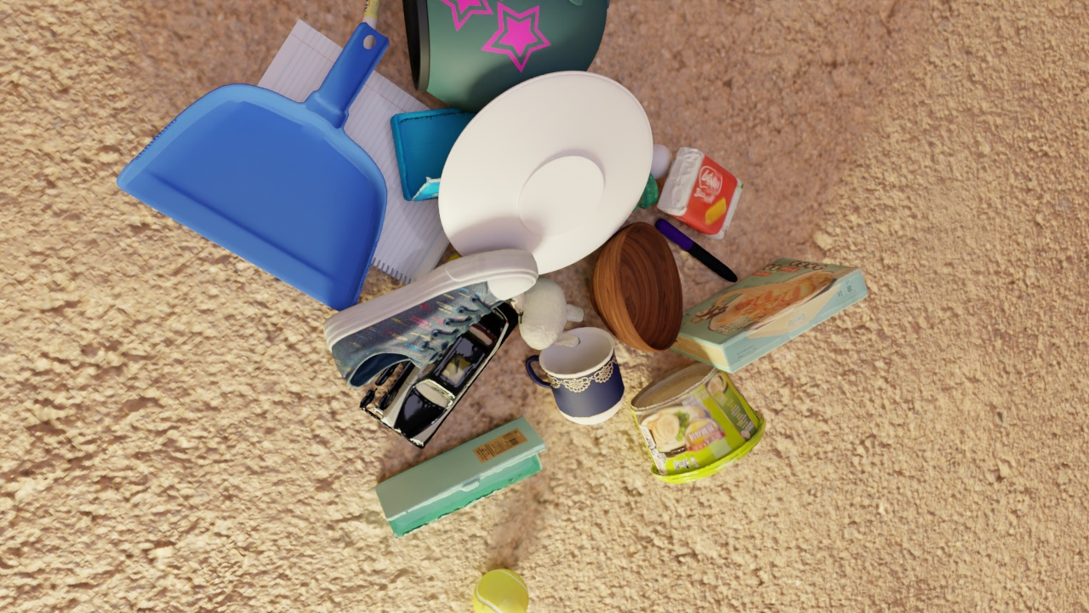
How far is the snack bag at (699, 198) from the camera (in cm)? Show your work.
Edges: (667, 175), (734, 211)
Real size parallel to the image plane ≈ 8.8 cm
Apparent size = √((734 - 667)² + (211 - 175)²) = 76 px
Focal length ≈ 780 px
Depth = focal length · real size / apparent size = 780 · 8.8 / 76 = 90.3 cm
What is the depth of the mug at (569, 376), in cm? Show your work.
Edges: (528, 375), (621, 375)
Real size parallel to the image plane ≈ 10.7 cm
Apparent size = 621 - 528 = 93 px
Depth = focal length · real size / apparent size = 780 · 10.7 / 93 = 89.7 cm
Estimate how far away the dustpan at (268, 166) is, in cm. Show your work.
Edges: (359, 23), (357, 301)
Real size parallel to the image plane ≈ 27.1 cm
Apparent size = √((359 - 357)² + (301 - 23)²) = 278 px
Depth = focal length · real size / apparent size = 780 · 27.1 / 278 = 76.0 cm
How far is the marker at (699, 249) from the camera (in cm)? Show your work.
Edges: (655, 221), (736, 281)
Real size parallel to the image plane ≈ 12.3 cm
Apparent size = √((736 - 655)² + (281 - 221)²) = 101 px
Depth = focal length · real size / apparent size = 780 · 12.3 / 101 = 95.0 cm
